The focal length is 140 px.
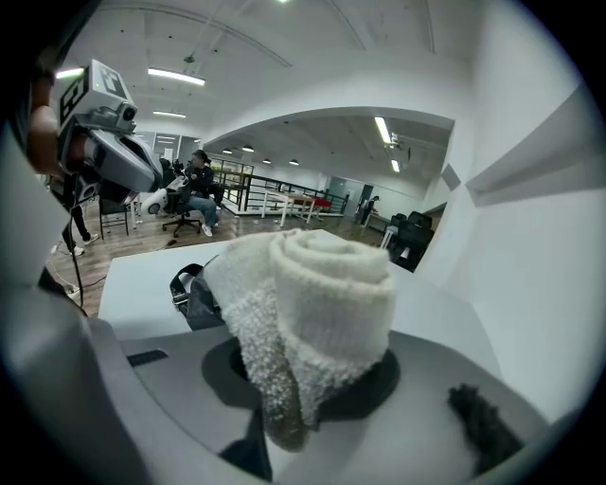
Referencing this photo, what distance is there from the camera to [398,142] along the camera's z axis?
2641 mm

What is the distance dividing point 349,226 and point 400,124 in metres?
3.567

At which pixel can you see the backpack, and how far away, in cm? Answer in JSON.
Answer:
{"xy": [193, 294], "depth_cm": 17.4}

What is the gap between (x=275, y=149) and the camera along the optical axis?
16.738ft

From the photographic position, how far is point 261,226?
10.065 feet

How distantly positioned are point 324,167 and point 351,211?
206.6cm

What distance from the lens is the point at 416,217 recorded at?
1.606 metres

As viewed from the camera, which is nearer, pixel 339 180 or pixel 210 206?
pixel 210 206

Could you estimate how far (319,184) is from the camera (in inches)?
208.13

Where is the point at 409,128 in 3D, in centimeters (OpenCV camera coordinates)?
(248.0, -270.2, 235.1)

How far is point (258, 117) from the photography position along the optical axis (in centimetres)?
234.0

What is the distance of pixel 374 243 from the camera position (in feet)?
12.825

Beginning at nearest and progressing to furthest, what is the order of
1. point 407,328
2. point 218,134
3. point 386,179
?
point 407,328
point 218,134
point 386,179

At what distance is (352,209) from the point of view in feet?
17.428

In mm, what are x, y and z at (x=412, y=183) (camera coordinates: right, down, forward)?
(4135, -2279, 4458)

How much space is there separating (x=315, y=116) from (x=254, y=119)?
1630 mm

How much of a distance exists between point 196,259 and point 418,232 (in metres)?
2.234

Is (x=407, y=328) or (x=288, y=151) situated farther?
(x=288, y=151)
